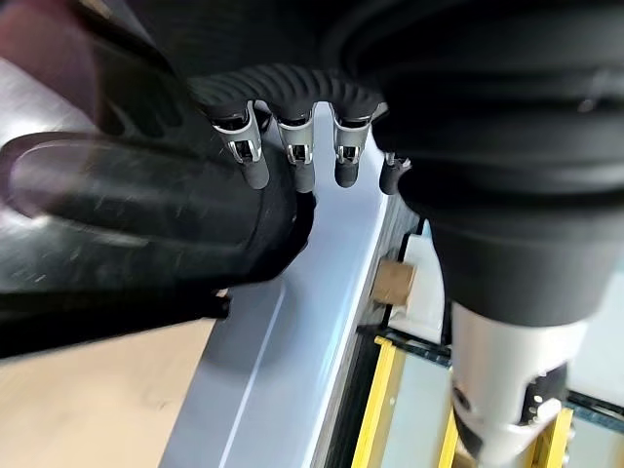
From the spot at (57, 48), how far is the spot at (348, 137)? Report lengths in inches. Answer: About 5.2 in
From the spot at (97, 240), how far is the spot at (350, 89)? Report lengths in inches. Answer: About 5.8 in
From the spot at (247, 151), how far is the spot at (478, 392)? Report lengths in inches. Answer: About 4.8 in
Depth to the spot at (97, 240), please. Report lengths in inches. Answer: About 6.2 in
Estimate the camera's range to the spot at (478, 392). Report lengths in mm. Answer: About 72 mm
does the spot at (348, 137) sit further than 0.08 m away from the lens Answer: Yes
